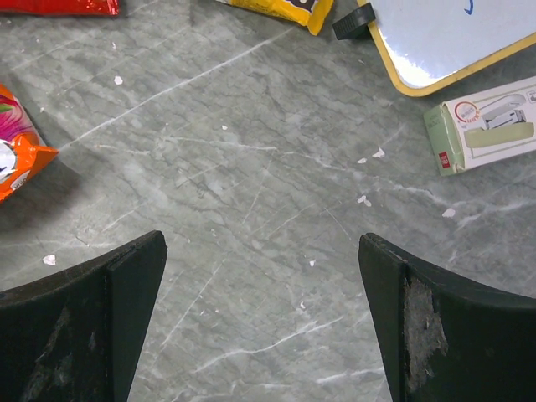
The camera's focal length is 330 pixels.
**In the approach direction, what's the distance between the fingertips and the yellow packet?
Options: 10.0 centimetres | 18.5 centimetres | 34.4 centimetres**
18.5 centimetres

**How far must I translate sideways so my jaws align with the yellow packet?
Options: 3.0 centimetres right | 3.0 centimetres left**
3.0 centimetres right

